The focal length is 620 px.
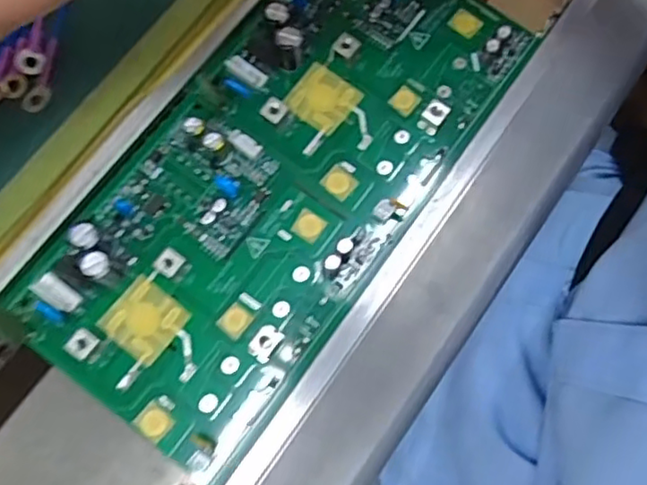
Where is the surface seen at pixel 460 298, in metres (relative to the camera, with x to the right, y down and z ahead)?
(0.059, 0.024, 0.266)

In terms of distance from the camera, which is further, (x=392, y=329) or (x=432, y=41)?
(x=432, y=41)

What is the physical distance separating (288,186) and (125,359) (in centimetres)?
10.4

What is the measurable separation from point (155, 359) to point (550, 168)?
7.68 inches

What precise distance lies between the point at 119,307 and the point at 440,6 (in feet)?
0.696

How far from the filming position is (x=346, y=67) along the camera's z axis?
11.85 inches

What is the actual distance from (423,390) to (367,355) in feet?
0.089

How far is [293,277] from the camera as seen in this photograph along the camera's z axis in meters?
0.279

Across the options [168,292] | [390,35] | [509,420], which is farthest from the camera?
[509,420]

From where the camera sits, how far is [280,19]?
28.5 centimetres

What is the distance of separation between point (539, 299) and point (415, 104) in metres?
0.143

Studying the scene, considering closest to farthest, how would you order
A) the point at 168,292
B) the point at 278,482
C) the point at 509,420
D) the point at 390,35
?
the point at 278,482, the point at 168,292, the point at 390,35, the point at 509,420

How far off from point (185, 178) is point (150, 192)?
17 mm

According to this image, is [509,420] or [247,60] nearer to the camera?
[247,60]

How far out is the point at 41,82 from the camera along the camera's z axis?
0.931 feet

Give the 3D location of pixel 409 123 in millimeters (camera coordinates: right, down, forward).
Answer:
(41, -58, 298)

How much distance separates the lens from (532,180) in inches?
11.05

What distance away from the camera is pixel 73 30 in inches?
11.38

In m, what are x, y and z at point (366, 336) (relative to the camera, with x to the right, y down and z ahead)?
(0.018, 0.040, 0.263)

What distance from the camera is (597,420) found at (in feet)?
0.741

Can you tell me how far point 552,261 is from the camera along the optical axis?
1.221 ft

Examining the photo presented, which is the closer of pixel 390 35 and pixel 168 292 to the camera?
pixel 168 292

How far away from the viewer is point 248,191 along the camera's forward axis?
11.32 inches
